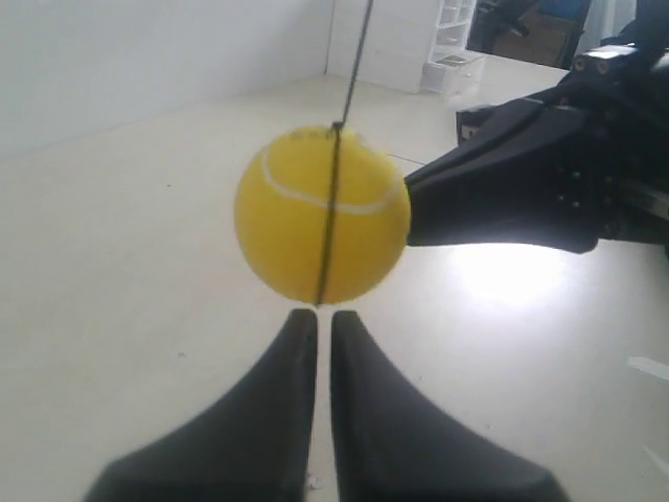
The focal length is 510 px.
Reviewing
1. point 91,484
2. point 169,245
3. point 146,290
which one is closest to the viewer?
point 91,484

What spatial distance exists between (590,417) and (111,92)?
0.64 meters

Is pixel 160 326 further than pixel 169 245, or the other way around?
pixel 169 245

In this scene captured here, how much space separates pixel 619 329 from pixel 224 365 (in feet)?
1.08

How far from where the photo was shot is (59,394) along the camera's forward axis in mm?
314

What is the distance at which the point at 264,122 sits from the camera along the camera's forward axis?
0.81m

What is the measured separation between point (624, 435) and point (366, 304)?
0.20 meters

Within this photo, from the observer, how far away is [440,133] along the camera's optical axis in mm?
868

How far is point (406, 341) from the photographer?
1.293ft

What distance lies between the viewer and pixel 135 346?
35.6 centimetres

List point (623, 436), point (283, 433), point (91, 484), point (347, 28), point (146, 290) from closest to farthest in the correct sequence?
point (283, 433) → point (91, 484) → point (623, 436) → point (146, 290) → point (347, 28)

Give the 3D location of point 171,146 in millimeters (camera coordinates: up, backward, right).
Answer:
(105, -674, -210)

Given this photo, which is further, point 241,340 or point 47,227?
point 47,227

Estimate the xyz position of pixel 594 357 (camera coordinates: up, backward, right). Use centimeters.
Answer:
(-10.1, -40.5, 20.4)

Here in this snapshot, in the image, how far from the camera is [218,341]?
0.37m

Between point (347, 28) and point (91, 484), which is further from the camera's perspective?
point (347, 28)

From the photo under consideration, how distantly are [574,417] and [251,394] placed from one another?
336 millimetres

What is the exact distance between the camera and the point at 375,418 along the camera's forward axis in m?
0.07

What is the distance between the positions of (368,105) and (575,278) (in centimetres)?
57.4

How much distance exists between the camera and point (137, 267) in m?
0.43

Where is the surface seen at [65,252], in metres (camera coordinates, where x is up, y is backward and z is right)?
(-0.021, -0.442, -0.227)

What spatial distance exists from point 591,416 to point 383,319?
15.7 cm

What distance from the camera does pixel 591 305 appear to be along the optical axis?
0.47 meters
